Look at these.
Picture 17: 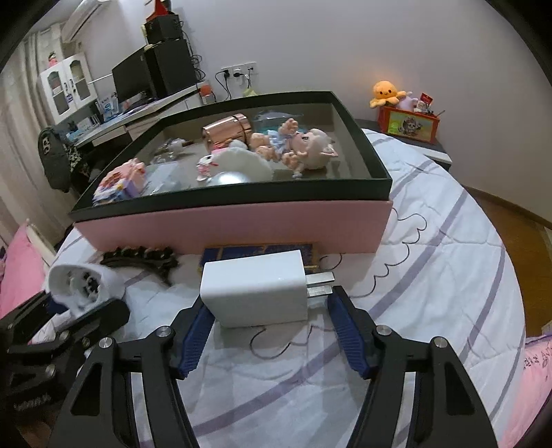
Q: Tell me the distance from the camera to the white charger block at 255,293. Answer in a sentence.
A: By my estimate, the white charger block at 255,293 is 9.2 cm from the camera.
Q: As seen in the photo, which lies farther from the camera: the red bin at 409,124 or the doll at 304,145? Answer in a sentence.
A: Between the red bin at 409,124 and the doll at 304,145, the object deeper in the scene is the red bin.
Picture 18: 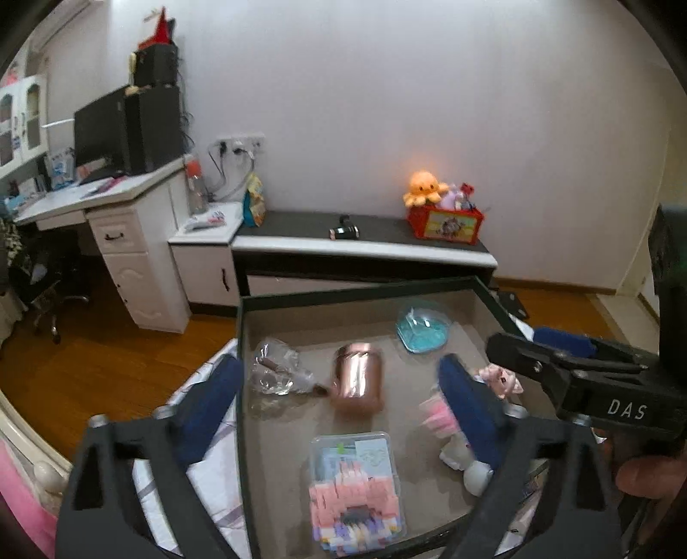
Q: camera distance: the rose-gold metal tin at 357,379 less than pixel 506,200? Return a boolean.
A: True
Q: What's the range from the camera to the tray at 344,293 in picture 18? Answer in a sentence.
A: The z-distance from the camera to the tray at 344,293 in picture 18 is 26.7 cm.
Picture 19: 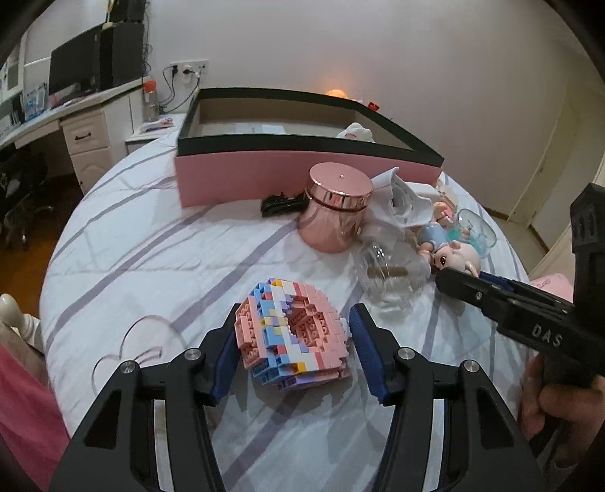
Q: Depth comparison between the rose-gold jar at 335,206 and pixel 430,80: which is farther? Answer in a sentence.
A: Between the rose-gold jar at 335,206 and pixel 430,80, the more distant from the lens is pixel 430,80.
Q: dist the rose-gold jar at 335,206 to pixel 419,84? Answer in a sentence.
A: A string stretched from the rose-gold jar at 335,206 to pixel 419,84 would measure 165.0 cm.
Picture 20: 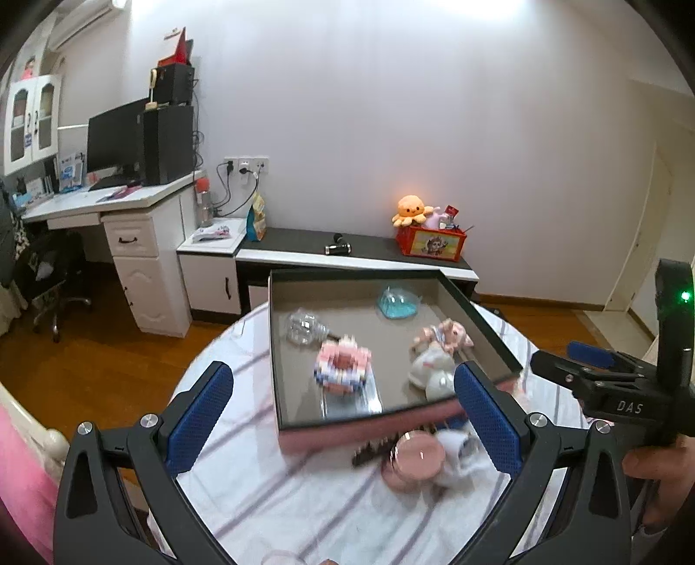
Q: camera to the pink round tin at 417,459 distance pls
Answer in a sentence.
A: The camera's distance to the pink round tin at 417,459 comes out to 18.0 cm.
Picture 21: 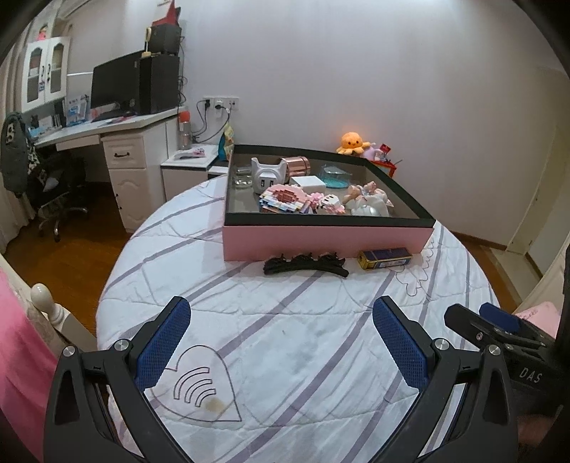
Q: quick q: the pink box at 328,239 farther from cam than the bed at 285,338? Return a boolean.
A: True
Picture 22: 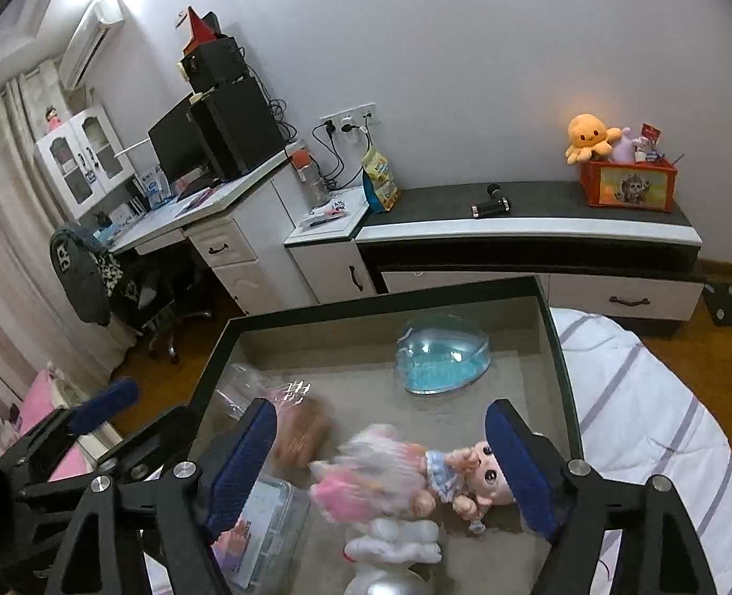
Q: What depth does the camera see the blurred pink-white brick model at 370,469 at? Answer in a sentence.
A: The camera is separated from the blurred pink-white brick model at 370,469 by 14.5 cm.
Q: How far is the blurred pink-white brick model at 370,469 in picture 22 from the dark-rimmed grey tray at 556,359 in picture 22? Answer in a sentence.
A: The real-world distance between the blurred pink-white brick model at 370,469 in picture 22 and the dark-rimmed grey tray at 556,359 in picture 22 is approximately 12.6 cm.
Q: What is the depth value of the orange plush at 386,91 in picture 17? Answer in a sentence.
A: The range from the camera to the orange plush at 386,91 in picture 17 is 76.6 cm.
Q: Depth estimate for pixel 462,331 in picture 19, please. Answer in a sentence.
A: The distance from the camera to pixel 462,331 in picture 19 is 13.2 cm.
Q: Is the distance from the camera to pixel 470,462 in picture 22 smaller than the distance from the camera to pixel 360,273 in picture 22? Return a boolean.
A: True
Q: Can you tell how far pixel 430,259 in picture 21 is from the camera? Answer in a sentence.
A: In camera coordinates, pixel 430,259 in picture 21 has a depth of 27.4 cm.
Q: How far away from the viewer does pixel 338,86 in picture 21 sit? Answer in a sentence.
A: The distance from the camera to pixel 338,86 in picture 21 is 112.1 cm.
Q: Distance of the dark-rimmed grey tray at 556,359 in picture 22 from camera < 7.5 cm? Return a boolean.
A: False
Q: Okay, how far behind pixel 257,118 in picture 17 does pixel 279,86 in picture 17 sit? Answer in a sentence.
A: Pixel 279,86 in picture 17 is more remote from the camera than pixel 257,118 in picture 17 by 81.6 cm.
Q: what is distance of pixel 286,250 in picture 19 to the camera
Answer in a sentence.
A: The range from the camera to pixel 286,250 in picture 19 is 15.8 cm.
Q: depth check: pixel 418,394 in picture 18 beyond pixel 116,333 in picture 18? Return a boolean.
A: False
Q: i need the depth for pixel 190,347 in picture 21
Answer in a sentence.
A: Relative to the camera, pixel 190,347 in picture 21 sits at a depth of 14.4 cm.
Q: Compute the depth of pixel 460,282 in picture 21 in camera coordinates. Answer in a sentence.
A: The z-distance from the camera to pixel 460,282 in picture 21 is 23.9 cm.
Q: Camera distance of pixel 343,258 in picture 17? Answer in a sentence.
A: By my estimate, pixel 343,258 in picture 17 is 13.7 cm from the camera.
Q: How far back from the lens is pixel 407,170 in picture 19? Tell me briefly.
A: The depth of pixel 407,170 in picture 19 is 21.9 cm.
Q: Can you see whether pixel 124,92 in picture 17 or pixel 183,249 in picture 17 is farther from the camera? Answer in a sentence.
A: For pixel 124,92 in picture 17 versus pixel 183,249 in picture 17, the deeper object is pixel 124,92 in picture 17.
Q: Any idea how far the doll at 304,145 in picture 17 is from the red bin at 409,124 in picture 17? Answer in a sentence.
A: Going straight from the doll at 304,145 in picture 17 to the red bin at 409,124 in picture 17 covers 105.4 cm.
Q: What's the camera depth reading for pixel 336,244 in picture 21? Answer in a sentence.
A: From the lens, pixel 336,244 in picture 21 is about 24.0 cm away.
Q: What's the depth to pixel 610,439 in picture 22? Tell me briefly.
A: The depth of pixel 610,439 in picture 22 is 15.1 cm.
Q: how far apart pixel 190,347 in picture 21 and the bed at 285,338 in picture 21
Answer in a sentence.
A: As the crow flies, pixel 190,347 in picture 21 to the bed at 285,338 in picture 21 is 7.7 cm.
